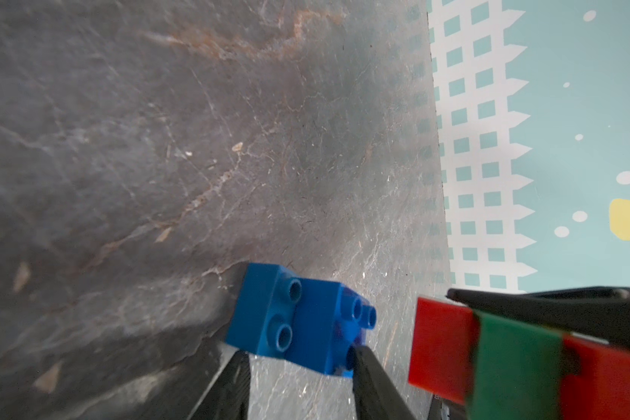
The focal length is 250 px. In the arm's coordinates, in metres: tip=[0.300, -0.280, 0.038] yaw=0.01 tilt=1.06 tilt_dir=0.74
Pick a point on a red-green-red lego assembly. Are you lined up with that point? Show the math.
Red-green-red lego assembly: pixel (514, 377)
Spot straight below the gripper: (298, 363)
Offset right in the image ≈ 0.028 m
Offset up in the image ≈ 0.002 m
Image right, in the arm's axes = (cos(yaw), sin(yaw)) = (cos(0.01), sin(0.01)) = (1.000, 0.010)
Image up, in the arm's axes = (-sin(yaw), cos(yaw)) = (-0.010, 1.000)
Move = offset right × image right + offset up × image up = 0.028 × (1.000, 0.010) + 0.002 × (-0.010, 1.000) = (0.028, 0.002) m
Goal = tip + move = (0.300, -0.280) + (0.028, 0.002) = (0.328, -0.278) m
Distance to move = √(0.028² + 0.002²) = 0.028 m
Lined up (within 0.02 m)? 0.028 ≥ 0.02, so no
